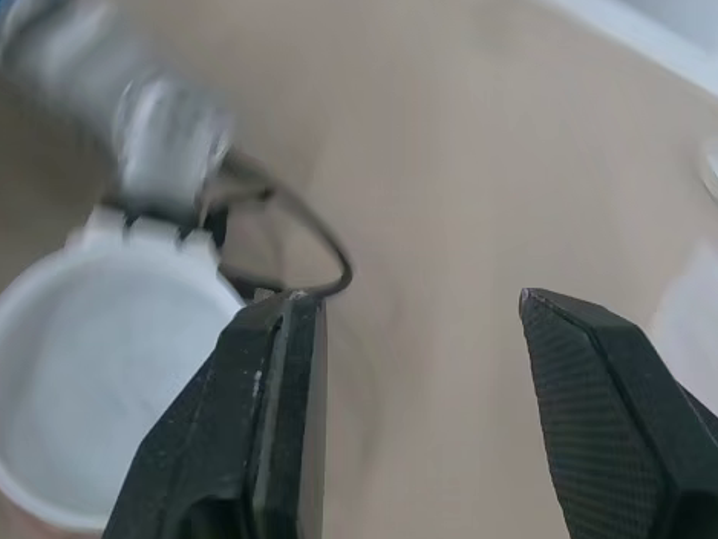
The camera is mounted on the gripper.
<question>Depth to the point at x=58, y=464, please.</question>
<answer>15 centimetres</answer>
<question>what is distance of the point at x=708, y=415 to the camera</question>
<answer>7 centimetres</answer>
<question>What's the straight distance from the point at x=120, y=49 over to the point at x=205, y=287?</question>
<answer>19 centimetres</answer>
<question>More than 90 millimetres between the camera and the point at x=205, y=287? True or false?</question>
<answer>True</answer>
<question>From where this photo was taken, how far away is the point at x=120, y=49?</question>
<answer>30 centimetres</answer>
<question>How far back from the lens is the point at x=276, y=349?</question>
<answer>7 centimetres</answer>
